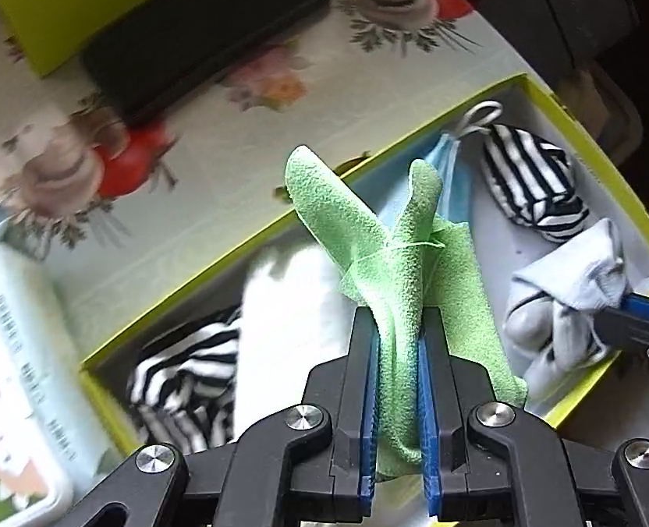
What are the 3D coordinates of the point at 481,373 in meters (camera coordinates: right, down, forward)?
(0.032, 0.023, 0.093)

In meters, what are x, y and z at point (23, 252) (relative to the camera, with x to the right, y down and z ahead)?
(-0.146, 0.000, 0.199)

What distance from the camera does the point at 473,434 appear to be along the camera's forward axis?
3.05 inches

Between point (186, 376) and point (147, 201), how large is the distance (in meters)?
0.102

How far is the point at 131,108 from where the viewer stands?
0.249 m

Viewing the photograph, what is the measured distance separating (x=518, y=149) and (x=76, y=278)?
9.85 inches

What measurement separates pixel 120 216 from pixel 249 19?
0.469 ft

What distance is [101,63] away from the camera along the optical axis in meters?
0.255

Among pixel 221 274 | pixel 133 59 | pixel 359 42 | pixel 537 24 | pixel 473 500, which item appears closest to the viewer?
pixel 473 500

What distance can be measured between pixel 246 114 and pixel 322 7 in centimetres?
9.8

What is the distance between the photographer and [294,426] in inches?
3.25

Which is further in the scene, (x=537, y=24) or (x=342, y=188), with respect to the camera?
(x=537, y=24)

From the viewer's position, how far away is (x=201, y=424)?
18.9 centimetres

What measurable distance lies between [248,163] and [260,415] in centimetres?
13.7

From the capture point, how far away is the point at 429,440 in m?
0.078

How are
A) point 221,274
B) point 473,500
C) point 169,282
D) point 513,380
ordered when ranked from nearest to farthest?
point 473,500, point 513,380, point 221,274, point 169,282

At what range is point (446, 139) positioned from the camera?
0.759ft

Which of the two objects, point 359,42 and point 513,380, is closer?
point 513,380

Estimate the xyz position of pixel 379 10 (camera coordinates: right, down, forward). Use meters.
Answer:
(0.034, -0.170, 0.290)

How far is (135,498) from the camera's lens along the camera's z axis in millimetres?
64

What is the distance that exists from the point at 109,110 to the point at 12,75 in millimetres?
93

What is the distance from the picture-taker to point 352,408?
8.6 centimetres
